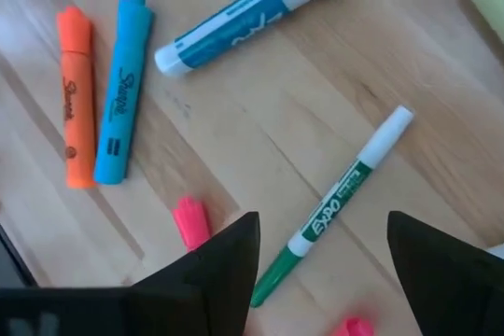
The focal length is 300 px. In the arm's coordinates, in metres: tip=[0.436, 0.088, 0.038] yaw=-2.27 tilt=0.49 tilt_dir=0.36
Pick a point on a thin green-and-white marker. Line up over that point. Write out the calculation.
Thin green-and-white marker: pixel (345, 190)
Where the gripper would land: (352, 198)
Error right in the image ~ -0.003 m
Error up in the image ~ 0.004 m
Image right, in the arm's axes = (cos(yaw), sin(yaw)) = (cos(-2.27), sin(-2.27)) = (-0.644, -0.765)
Image up, in the arm's axes = (-sin(yaw), cos(yaw)) = (0.765, -0.644)
Move = error right * image right + error up * image up = -0.003 * (-0.644, -0.765) + 0.004 * (0.765, -0.644) = (0.005, 0.000) m
New position = tip + move = (0.436, 0.088) + (0.005, 0.000) = (0.441, 0.088) m
Distance to move = sqrt(0.005**2 + 0.000**2) = 0.005 m
Lined up already (within 0.02 m)? 0.005 < 0.02, so yes
